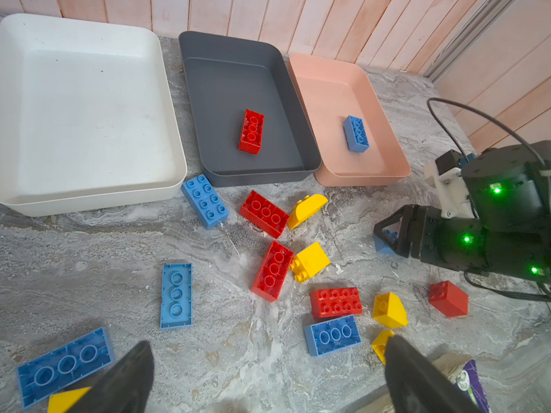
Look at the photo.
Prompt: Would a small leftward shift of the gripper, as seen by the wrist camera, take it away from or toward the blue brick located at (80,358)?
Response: Toward.

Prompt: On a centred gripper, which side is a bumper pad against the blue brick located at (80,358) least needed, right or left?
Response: Right.

